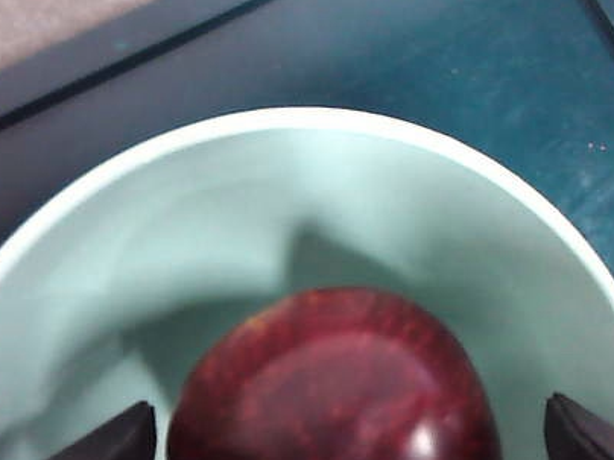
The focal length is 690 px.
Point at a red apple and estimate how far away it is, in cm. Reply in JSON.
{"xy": [333, 448], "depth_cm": 10.5}
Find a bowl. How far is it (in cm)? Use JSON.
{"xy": [228, 213], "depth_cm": 14.0}
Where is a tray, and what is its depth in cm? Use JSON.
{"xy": [474, 15], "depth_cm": 19.0}
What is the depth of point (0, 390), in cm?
11.3
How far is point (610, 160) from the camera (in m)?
0.193
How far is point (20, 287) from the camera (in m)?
0.110
